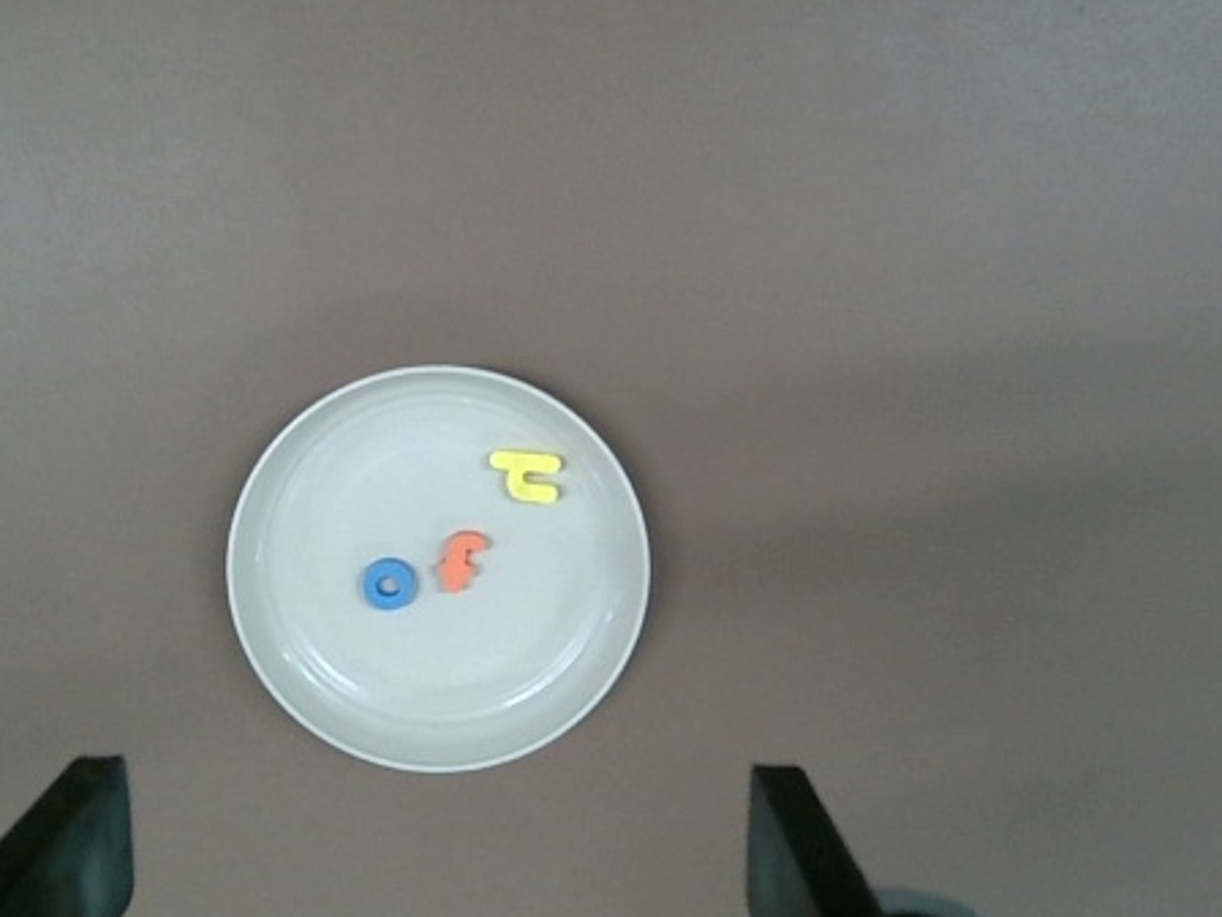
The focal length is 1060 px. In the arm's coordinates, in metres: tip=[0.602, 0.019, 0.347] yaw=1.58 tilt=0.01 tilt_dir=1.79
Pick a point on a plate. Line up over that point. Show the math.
Plate: pixel (436, 542)
Going straight down, the gripper lands at: (484, 447)
Offset right in the picture ≈ -0.024 m
Offset up in the picture ≈ -0.047 m
Picture right, in the arm's axes = (cos(yaw), sin(yaw)) = (cos(1.58), sin(1.58)) = (-0.009, 1.000)
Picture up, in the arm's axes = (-sin(yaw), cos(yaw)) = (-1.000, -0.009)
Move = offset right × picture right + offset up × picture up = -0.024 × (-0.009, 1.000) + (-0.047) × (-1.000, -0.009) = (0.047, -0.024) m
Target = tip + move = (0.602, 0.019) + (0.047, -0.024) = (0.649, -0.005) m
Length of the move = √(0.047² + (-0.024)²) = 0.053 m
Lined up before moving (within 0.02 m)? 0.053 ≥ 0.02, so no
